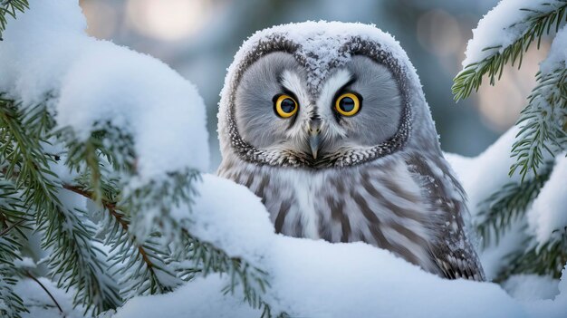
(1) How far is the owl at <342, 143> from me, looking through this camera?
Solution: 66.8 cm.
